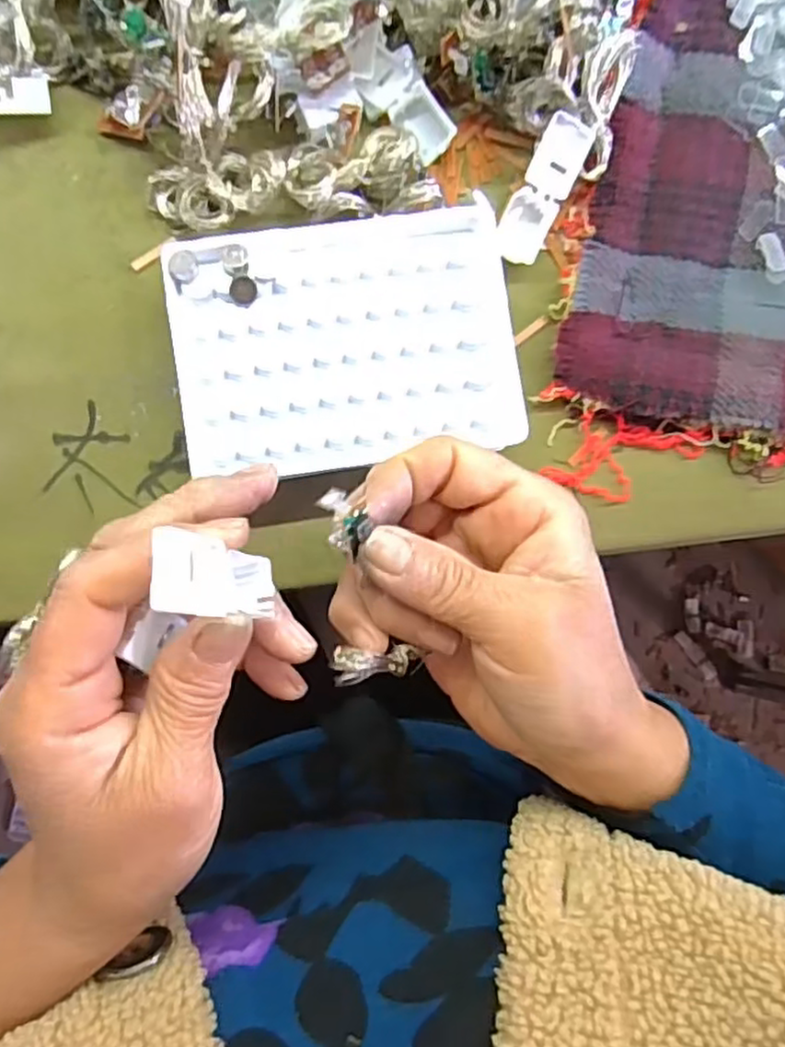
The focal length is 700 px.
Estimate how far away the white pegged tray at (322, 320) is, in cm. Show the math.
Edge pixels: (175, 371), (512, 320)
Real size ≈ 13.5 cm
Size in pixels = √((512 - 175)² + (371 - 320)²) = 341 px
Depth = focal length × real size / size in pixels = 700 × 13.5 / 341 = 27.7 cm
